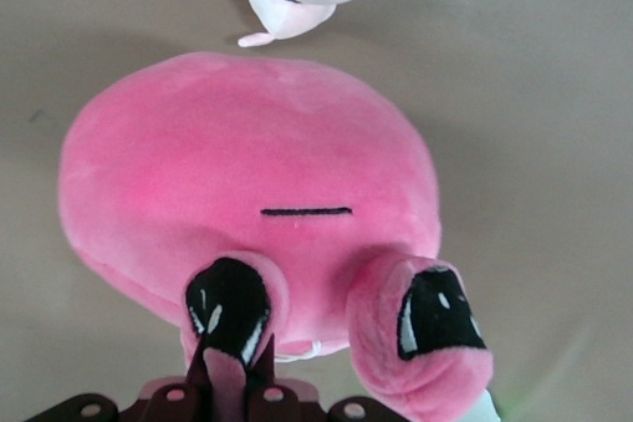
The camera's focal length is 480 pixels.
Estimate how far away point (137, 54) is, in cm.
47.4
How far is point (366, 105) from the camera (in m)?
0.202
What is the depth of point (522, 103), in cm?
53.9
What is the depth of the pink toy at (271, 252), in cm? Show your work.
Actual span ≈ 12.6 cm
Endpoints: (129, 296), (437, 201)
Span in the image = √((437 − 129)² + (296 − 201)²) = 322 px
Depth = focal length × actual span ÷ span in the image = 480 × 12.6 ÷ 322 = 18.8 cm
